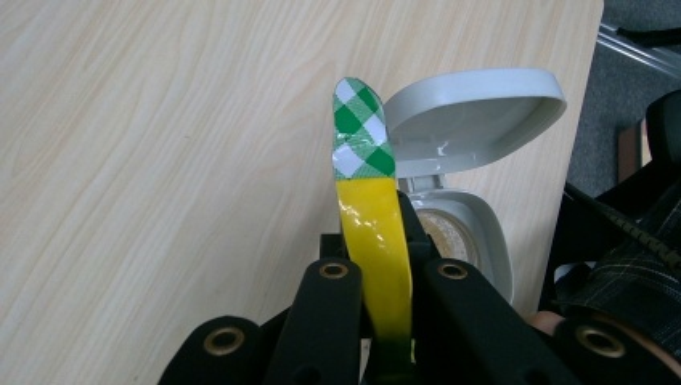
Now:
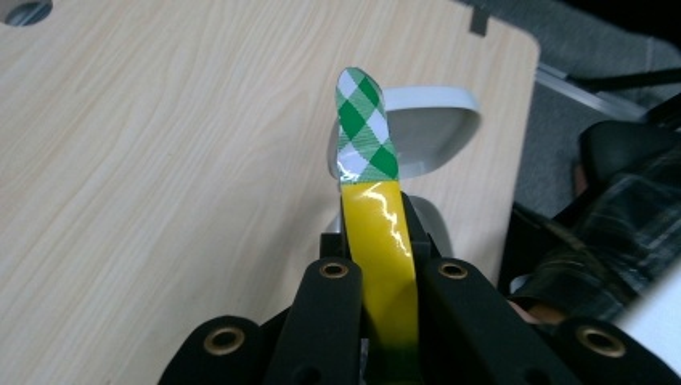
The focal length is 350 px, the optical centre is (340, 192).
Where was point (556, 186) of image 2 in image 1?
[596, 154]
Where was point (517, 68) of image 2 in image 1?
[577, 27]
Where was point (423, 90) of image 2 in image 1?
[495, 75]
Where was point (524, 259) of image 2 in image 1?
[574, 247]
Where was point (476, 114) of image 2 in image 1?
[559, 102]
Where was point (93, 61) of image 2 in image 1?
[101, 33]
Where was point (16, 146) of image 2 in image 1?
[28, 131]
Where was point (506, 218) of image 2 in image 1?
[557, 205]
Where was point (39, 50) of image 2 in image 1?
[42, 22]
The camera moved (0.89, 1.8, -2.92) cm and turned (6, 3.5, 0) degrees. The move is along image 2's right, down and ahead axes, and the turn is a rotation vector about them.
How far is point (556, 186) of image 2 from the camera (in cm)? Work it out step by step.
In image 1: (596, 154)
Lens distortion: small
With the camera's turn undone = (596, 154) rotated by (-6, -3.5, 0) degrees = (563, 192)
Parallax in x = 563 − 556 = 7 px, too small to triangulate
Depth ≈ 114.9 cm
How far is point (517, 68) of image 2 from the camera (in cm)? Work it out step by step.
In image 1: (577, 27)
Lens distortion: small
With the camera's turn undone = (577, 27) rotated by (-6, -3.5, 0) degrees = (538, 75)
Parallax in x = 538 − 517 = 21 px
Pixels from centre = 538 − 340 = 198 px
Depth = (focal length × move right − pixels from centre × move ahead) / parallax = (350 × 0.89 − 198 × (-2.92)) / 21 = (311.5 − (-578.16)) / 21 = 889.66 / 21 = 42.4 cm
